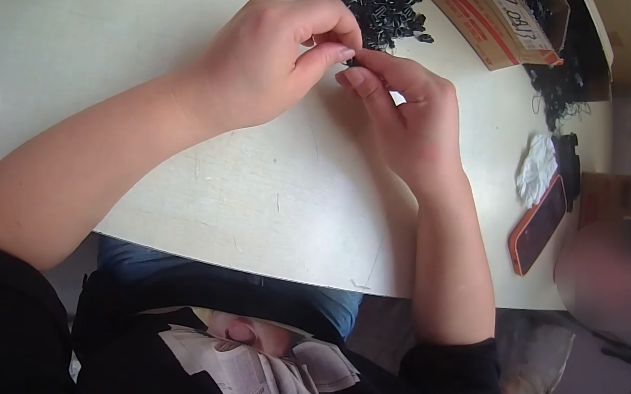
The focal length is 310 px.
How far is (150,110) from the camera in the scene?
0.495ft

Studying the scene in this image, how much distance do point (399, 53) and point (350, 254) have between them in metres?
0.199

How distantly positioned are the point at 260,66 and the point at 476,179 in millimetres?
287

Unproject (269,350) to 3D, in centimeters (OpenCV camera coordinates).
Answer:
(-3.7, 12.9, 23.3)

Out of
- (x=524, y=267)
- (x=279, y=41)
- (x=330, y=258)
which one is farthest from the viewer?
(x=524, y=267)

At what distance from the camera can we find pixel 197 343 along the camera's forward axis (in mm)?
184

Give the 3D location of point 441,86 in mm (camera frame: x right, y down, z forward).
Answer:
(81, -71, 176)

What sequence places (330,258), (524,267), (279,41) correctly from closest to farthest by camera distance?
1. (279,41)
2. (330,258)
3. (524,267)

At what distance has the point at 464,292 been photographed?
243mm

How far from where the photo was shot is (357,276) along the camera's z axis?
0.921 feet

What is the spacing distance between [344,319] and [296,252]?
0.864ft

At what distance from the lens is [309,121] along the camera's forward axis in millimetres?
249

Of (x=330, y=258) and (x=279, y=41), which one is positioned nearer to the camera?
(x=279, y=41)

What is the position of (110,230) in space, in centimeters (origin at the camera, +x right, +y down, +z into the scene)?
(-16.2, 2.6, 20.3)

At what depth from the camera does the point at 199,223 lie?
0.747 ft

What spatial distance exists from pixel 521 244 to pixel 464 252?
0.196 meters

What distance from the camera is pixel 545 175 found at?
0.347m

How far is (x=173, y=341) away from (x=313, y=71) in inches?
7.94

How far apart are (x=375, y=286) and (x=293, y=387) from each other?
0.136 metres

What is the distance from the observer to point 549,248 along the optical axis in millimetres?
384

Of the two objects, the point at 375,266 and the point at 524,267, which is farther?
the point at 524,267

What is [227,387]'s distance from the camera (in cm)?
16.1
